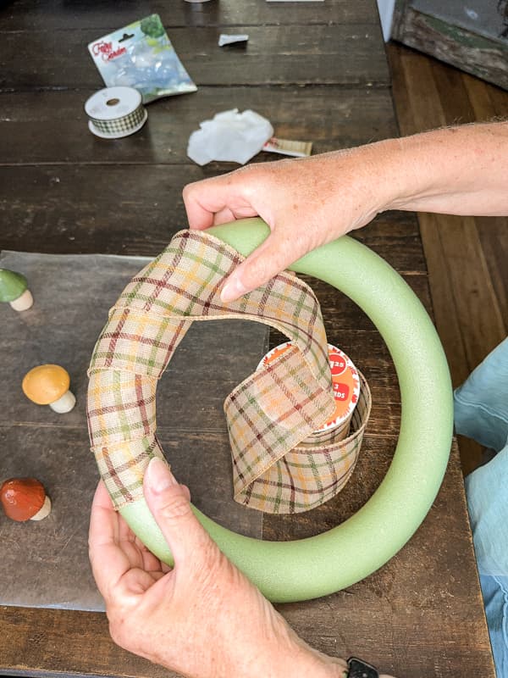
> Need the white tissue paper at x=229, y=137's length. [inches] Digits only.
4.0
> What's the green styrofoam wreath form's width? [inches] Digits only.
10.5
> Quick one: is the decorative mushroom figurine at x=49, y=387 under 0.7 inches wide?
Nope
> To pick up the plastic packaging, how wide is it across? [inches] Digits only.
3.8
